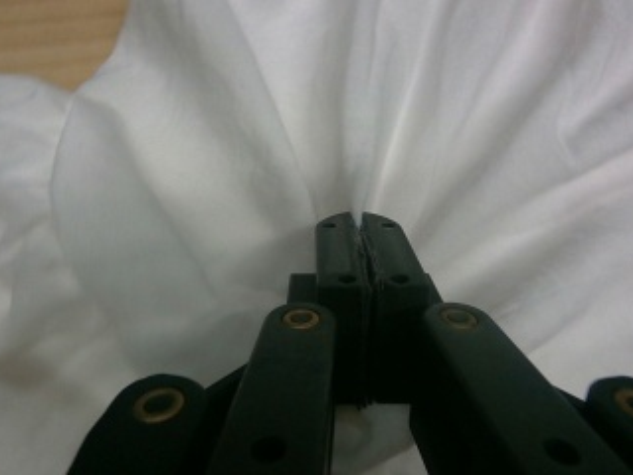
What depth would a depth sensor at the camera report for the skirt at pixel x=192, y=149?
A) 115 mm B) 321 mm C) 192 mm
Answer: A) 115 mm
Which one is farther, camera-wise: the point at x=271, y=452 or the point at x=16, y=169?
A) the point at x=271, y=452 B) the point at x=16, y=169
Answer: B) the point at x=16, y=169
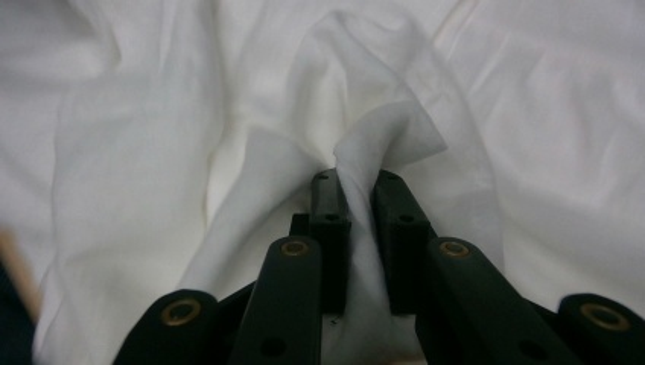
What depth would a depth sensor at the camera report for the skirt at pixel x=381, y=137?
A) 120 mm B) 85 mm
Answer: A) 120 mm
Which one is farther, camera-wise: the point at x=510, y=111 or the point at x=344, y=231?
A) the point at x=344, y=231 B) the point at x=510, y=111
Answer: B) the point at x=510, y=111
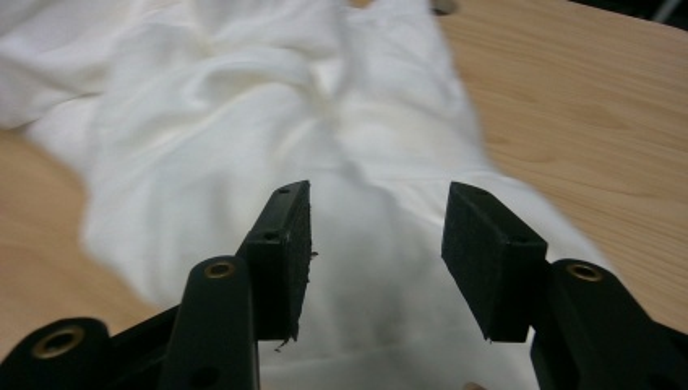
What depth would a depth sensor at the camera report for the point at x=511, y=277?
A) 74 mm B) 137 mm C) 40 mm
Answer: A) 74 mm
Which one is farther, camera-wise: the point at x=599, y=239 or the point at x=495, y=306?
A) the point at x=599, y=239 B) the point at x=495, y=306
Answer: A) the point at x=599, y=239
